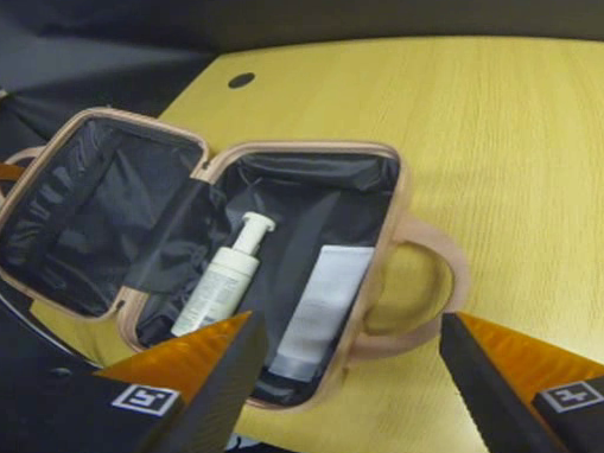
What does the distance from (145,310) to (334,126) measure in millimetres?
347

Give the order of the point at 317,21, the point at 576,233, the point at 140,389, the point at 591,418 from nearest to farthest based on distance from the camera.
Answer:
the point at 591,418
the point at 140,389
the point at 576,233
the point at 317,21

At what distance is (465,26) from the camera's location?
455 millimetres

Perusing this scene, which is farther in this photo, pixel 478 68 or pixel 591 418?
pixel 478 68

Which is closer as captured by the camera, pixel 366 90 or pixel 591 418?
pixel 591 418

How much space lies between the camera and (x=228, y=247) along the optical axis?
38.9cm

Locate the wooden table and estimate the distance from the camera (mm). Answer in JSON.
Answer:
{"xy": [590, 202], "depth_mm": 277}

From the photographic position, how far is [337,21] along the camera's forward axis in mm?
531

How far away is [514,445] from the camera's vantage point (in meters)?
0.058

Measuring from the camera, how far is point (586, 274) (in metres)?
0.246

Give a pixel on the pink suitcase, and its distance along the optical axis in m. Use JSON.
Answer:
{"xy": [293, 148], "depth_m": 0.370}

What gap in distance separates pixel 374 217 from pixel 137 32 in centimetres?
59.8

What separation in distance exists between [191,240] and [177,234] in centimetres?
2.0

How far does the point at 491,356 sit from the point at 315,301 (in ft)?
0.773

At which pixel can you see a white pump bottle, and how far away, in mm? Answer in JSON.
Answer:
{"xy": [222, 282], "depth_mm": 340}

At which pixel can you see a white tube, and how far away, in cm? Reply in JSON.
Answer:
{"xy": [320, 307], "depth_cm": 32.2}

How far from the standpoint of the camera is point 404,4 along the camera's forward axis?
45.1 cm

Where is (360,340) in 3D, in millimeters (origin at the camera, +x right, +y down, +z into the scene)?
(44, 105, 273)

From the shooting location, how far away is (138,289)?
331mm

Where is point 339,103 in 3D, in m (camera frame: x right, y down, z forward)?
(0.051, -0.197, 0.483)

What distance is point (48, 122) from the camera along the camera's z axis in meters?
0.595
